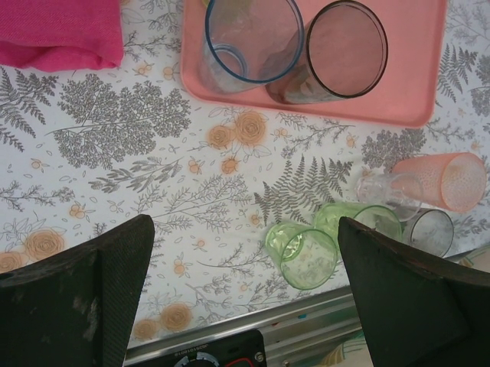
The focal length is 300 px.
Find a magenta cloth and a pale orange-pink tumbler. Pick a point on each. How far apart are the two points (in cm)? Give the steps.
Magenta cloth: pixel (47, 34), depth ≈ 28.9 cm
Pale orange-pink tumbler: pixel (453, 177), depth ≈ 36.7 cm
Gap across the image ≈ 47.2 cm
Depth gap = 36.7 - 28.9 = 7.8 cm
Total distance = √(gap across the image² + depth gap²) = √(47.2² + 7.8²) = 47.8 cm
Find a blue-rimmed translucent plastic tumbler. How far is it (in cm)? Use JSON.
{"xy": [254, 38], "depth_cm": 32.5}
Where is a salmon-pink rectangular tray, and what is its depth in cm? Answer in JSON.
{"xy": [402, 99], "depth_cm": 44.8}
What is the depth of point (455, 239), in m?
0.512
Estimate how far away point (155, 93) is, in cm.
35.7
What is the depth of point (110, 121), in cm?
34.7
